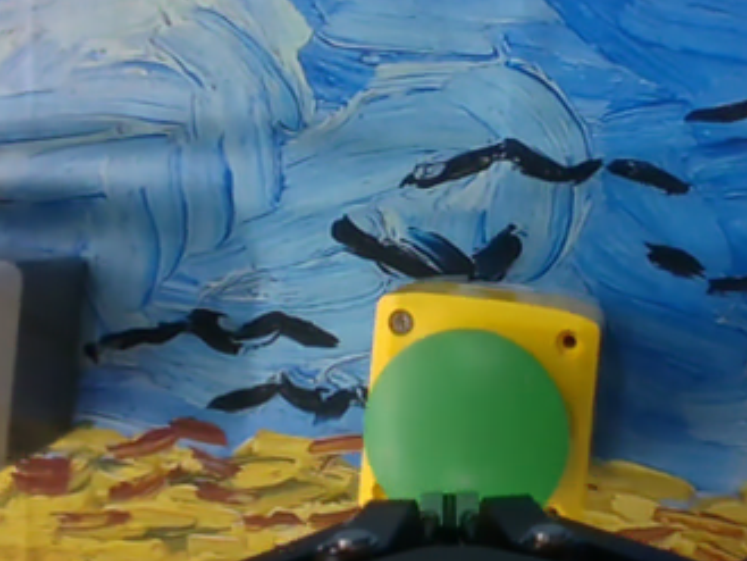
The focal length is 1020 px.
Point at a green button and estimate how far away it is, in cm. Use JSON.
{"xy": [464, 409], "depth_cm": 29.2}
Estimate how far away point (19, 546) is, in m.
0.406
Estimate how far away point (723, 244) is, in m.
0.364
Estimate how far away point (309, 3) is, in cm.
38.0
